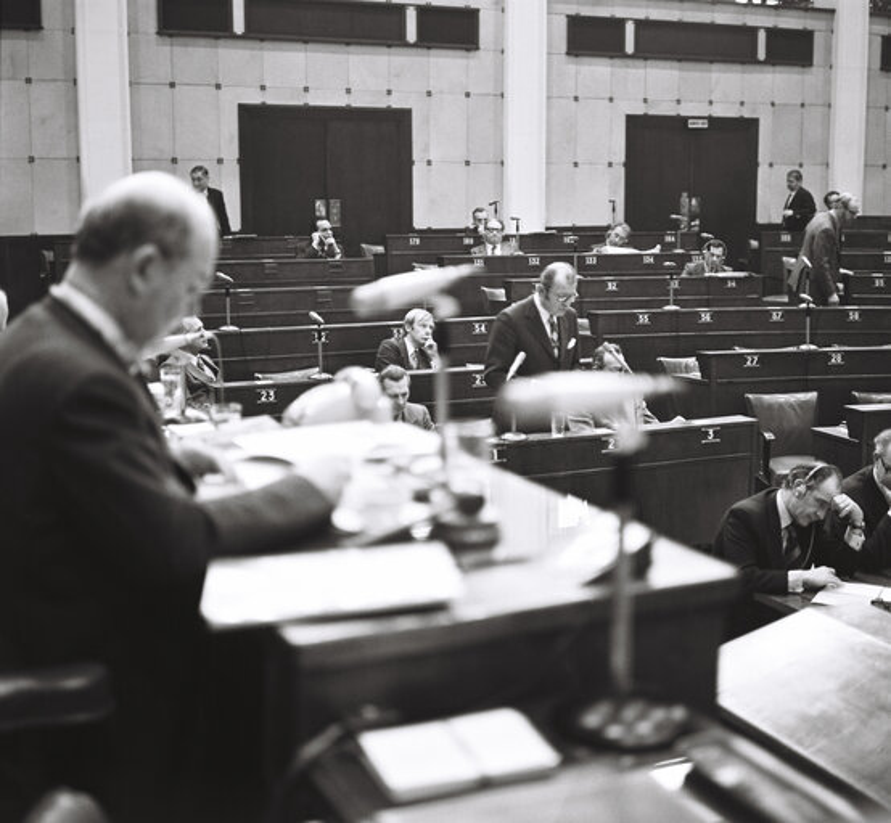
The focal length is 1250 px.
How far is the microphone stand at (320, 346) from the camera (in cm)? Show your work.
Edge pixels: (318, 323), (322, 379)
True size across the view ≈ 34.5 cm
Size in pixels = √((322 − 318)² + (379 − 323)²) = 56 px
Distance from the camera = focal length × true size ÷ size in pixels = 1250 × 34.5 ÷ 56 = 770.1 cm
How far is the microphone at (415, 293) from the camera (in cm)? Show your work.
Edge pixels: (361, 285), (475, 275)
True size across the view ≈ 15.3 cm
Size in pixels = √((475 − 361)² + (285 − 275)²) = 114 px
Distance from the camera = focal length × true size ÷ size in pixels = 1250 × 15.3 ÷ 114 = 167.8 cm
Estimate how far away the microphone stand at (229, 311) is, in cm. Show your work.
Edge pixels: (230, 286), (230, 330)
True size across the view ≈ 30.2 cm
Size in pixels = 330 − 286 = 44 px
Distance from the camera = focal length × true size ÷ size in pixels = 1250 × 30.2 ÷ 44 = 858.0 cm
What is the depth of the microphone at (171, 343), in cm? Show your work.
Edge pixels: (143, 352), (207, 332)
True size across the view ≈ 16.0 cm
Size in pixels = √((207 − 143)² + (352 − 332)²) = 67 px
Distance from the camera = focal length × true size ÷ size in pixels = 1250 × 16.0 ÷ 67 = 298.5 cm
